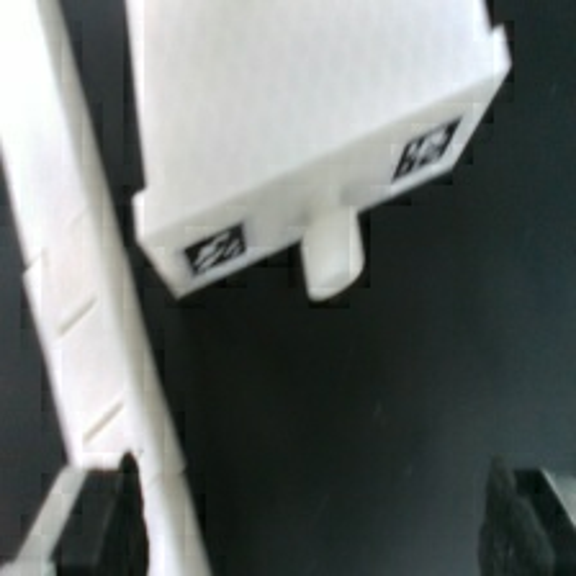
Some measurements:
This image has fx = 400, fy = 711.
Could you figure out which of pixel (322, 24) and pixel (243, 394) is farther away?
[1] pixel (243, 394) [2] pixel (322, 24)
[1] pixel (243, 394)
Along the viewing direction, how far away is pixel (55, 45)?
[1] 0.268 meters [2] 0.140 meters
[2] 0.140 meters
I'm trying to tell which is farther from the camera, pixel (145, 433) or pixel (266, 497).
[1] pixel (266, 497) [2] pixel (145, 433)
[1] pixel (266, 497)
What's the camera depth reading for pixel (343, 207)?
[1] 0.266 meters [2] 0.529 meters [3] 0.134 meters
[3] 0.134 meters
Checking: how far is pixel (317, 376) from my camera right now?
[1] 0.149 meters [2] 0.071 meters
[1] 0.149 meters
